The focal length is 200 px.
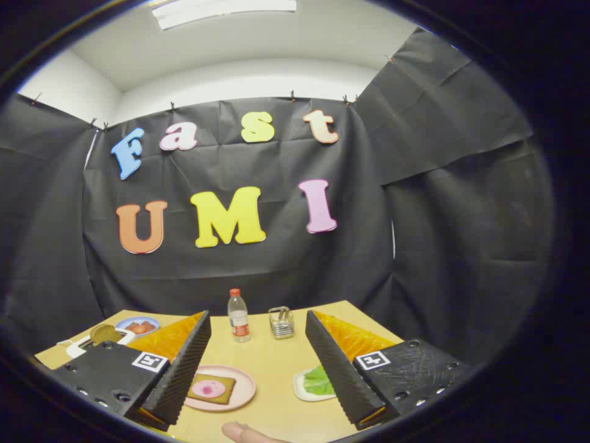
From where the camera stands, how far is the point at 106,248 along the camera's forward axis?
671 mm

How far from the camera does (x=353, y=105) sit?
113.5 cm

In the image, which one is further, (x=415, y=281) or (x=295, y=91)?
(x=295, y=91)

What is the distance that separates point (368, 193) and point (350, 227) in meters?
0.24

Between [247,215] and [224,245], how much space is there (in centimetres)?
20.7

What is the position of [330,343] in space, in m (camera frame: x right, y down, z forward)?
(0.024, 0.079, 0.092)

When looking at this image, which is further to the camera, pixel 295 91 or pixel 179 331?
pixel 295 91

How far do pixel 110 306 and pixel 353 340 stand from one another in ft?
4.02

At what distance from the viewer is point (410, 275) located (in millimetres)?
892

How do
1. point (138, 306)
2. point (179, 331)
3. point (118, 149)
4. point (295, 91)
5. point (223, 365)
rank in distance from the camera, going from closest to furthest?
point (179, 331), point (223, 365), point (138, 306), point (118, 149), point (295, 91)

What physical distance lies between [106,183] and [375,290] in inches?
67.85

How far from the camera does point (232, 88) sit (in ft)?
3.28

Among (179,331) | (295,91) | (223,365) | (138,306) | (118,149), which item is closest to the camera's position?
(179,331)

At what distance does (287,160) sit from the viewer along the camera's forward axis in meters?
1.03

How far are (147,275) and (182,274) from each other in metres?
0.20

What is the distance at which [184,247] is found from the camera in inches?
33.62

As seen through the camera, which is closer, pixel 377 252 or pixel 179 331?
pixel 179 331

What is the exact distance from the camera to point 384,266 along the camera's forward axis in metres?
1.01

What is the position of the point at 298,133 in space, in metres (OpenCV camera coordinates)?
(0.038, -0.594, 1.062)

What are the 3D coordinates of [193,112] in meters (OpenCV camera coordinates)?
(-0.597, -0.799, 0.934)

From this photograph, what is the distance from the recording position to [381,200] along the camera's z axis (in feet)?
3.44

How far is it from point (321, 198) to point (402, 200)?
453 mm

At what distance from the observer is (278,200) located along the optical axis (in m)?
1.00
